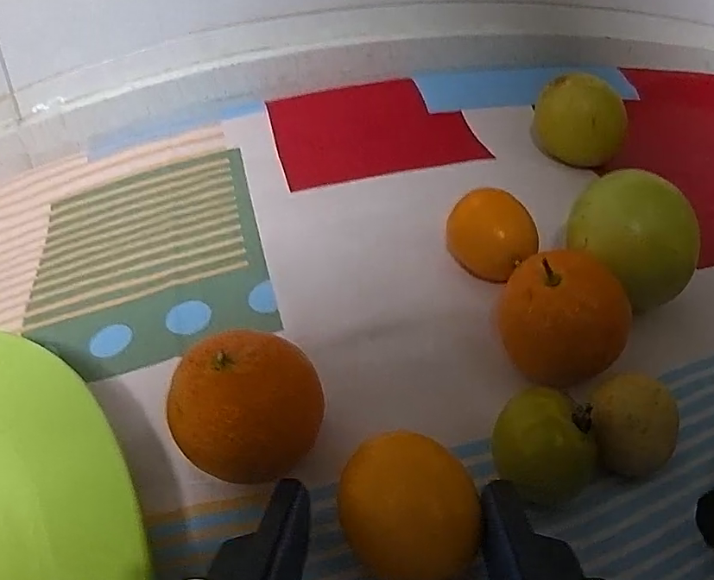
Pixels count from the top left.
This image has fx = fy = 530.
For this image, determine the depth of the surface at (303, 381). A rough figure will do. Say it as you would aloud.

thirteen centimetres

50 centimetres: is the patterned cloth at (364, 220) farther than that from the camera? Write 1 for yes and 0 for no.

0

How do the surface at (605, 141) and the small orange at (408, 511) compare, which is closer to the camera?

the small orange at (408, 511)

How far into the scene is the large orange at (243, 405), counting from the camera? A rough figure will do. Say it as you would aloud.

twelve centimetres

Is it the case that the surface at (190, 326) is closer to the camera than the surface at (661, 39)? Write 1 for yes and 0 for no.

1

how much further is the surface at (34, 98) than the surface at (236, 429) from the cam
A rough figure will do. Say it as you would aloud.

fourteen centimetres

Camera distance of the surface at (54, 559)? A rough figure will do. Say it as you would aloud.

eleven centimetres

